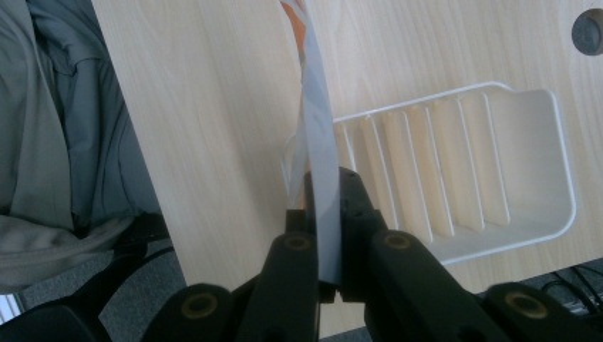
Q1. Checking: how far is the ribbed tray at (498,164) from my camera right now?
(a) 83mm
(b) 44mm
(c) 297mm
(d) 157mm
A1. c

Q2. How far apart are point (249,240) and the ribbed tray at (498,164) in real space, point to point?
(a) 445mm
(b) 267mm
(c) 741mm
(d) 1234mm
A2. b

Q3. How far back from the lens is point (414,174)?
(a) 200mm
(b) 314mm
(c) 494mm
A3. b

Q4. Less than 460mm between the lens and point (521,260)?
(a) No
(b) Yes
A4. b

